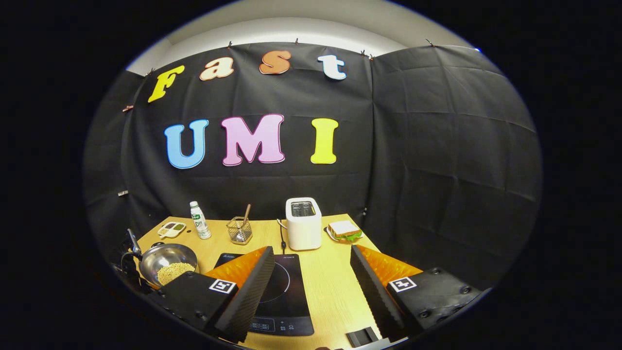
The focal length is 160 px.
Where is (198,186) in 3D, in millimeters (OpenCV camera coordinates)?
(-702, 52, 796)

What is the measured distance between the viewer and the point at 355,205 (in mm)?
1147

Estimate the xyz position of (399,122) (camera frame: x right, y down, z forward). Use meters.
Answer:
(0.608, -0.441, 0.879)

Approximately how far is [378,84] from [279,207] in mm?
1318

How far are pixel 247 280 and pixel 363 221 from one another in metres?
1.280

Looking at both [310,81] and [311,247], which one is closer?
[311,247]

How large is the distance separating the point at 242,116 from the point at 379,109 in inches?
38.69

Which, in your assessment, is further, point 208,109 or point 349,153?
point 349,153

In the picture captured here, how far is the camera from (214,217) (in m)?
0.860

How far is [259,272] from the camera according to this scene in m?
0.093

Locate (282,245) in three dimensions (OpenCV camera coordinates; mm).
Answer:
(-111, 300, 567)

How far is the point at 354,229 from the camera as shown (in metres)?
0.607

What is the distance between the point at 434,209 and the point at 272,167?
1.014 metres

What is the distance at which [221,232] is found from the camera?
65.1 cm

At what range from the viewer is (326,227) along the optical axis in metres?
0.723

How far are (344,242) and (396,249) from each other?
2.118ft

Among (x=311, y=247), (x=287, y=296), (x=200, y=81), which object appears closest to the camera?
(x=287, y=296)

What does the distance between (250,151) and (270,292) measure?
80.8cm

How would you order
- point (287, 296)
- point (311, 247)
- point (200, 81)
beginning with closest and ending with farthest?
point (287, 296)
point (311, 247)
point (200, 81)

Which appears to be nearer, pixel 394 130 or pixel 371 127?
pixel 394 130

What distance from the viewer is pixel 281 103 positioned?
2.793ft

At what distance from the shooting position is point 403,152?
88.6 centimetres

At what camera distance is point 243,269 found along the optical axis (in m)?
0.093
